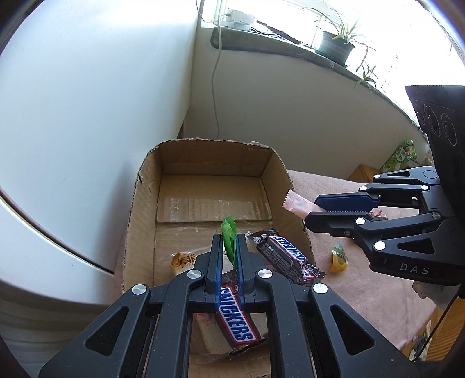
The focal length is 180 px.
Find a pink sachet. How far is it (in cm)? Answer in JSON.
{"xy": [299, 205], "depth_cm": 13.7}
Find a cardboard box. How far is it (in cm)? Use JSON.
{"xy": [203, 192], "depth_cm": 24.2}
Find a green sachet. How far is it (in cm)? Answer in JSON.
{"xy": [229, 233], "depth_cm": 11.4}
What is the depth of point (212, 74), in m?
0.516
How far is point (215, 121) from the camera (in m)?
0.672
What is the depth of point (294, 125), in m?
0.680
